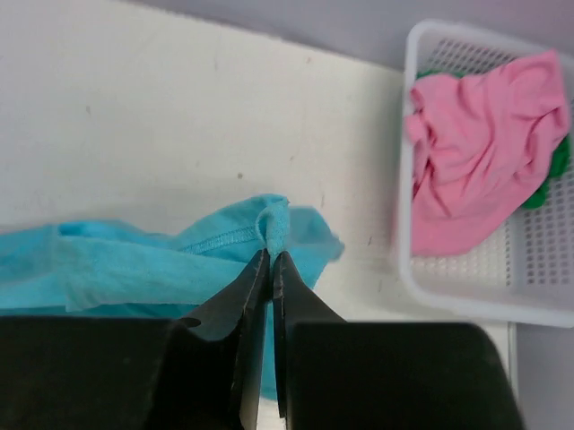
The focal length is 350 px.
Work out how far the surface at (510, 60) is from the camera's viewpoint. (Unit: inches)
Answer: 18.1 inches
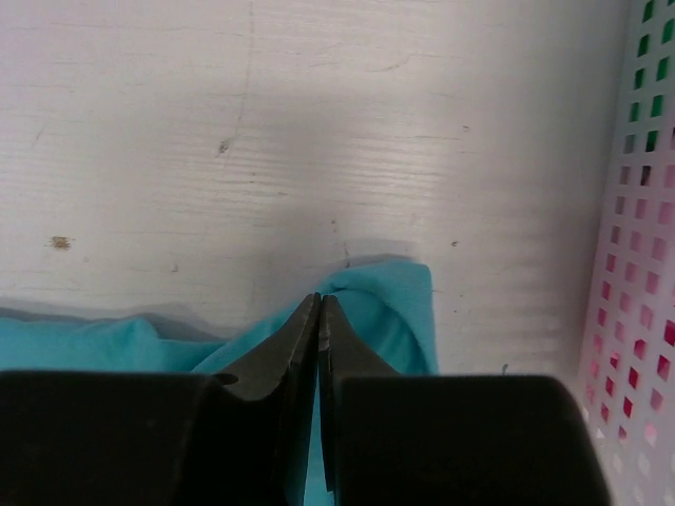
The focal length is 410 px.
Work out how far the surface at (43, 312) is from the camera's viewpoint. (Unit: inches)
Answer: 6.4 inches
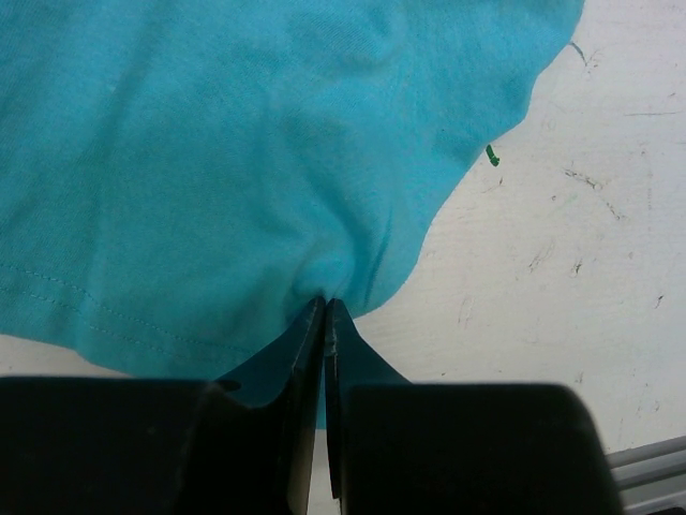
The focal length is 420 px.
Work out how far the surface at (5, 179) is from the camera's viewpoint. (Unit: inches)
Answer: 4.4 inches
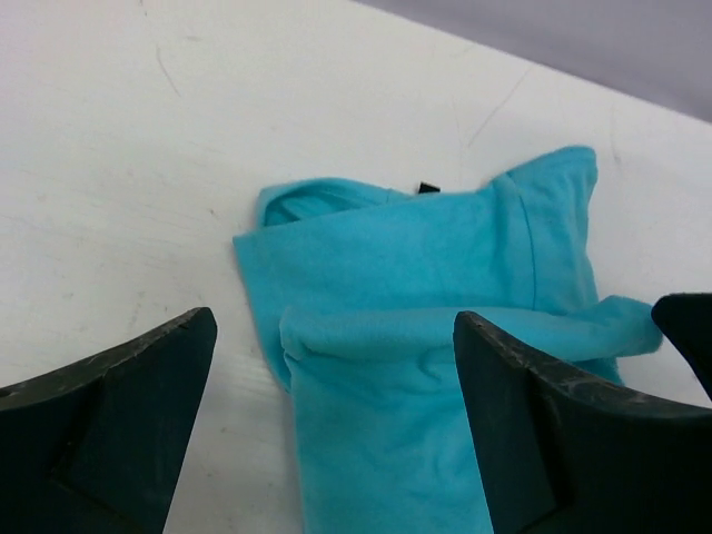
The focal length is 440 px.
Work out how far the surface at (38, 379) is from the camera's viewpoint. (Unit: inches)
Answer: 3.5 inches
